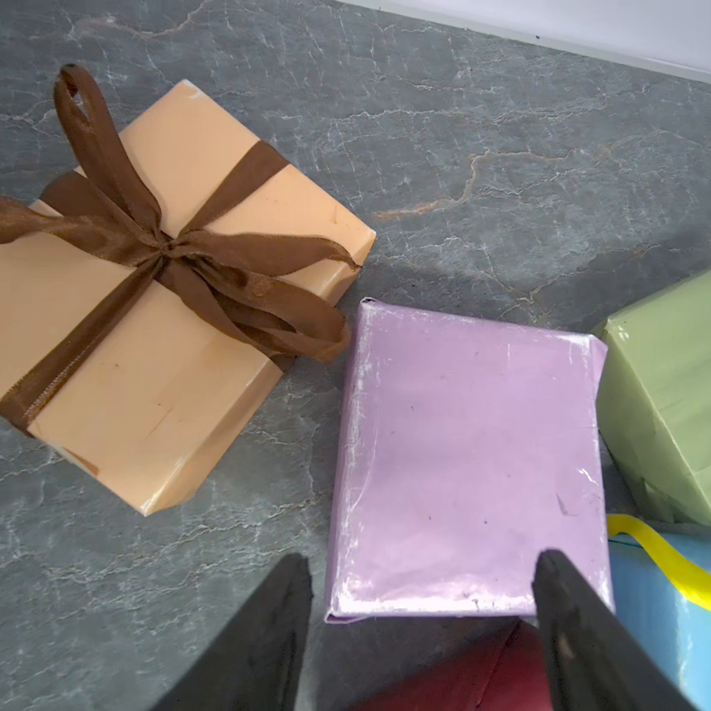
If a grasp were aimed at the exact centre of this view, on which side of the tan-orange box at (144, 370) would the gripper close, right or left?
Right.
If this photo were rotated 180 degrees, would the tan-orange box at (144, 370) end up left of centre?
No.
For 'the gripper does not have the brown bow on its ___ side' to be inaccurate in the camera view, which word goes in the blank, right or left?
Left.
Taking leftward in the camera view as positive, is the sideways position of the brown bow minus that of the gripper positive or negative?
Positive.
